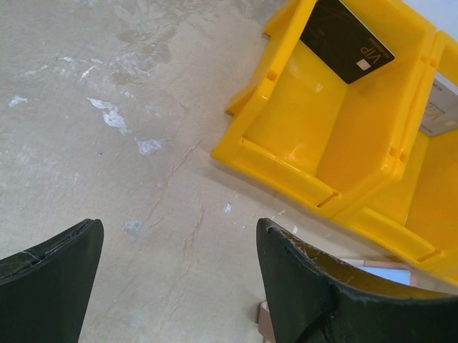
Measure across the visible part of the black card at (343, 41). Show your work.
Actual size ~ 5.1 cm
Edges: (324, 62), (361, 23)
Apparent size = sqrt((361 - 324)**2 + (62 - 23)**2) = 54 px
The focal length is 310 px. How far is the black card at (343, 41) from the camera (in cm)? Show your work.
Distance = focal length * actual size / apparent size = 310 * 5.1 / 54 = 29.3 cm
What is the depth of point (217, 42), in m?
0.285
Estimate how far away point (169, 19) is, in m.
0.274
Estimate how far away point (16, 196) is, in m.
0.228
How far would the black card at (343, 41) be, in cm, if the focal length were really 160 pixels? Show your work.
Distance = focal length * actual size / apparent size = 160 * 5.1 / 54 = 15.1 cm
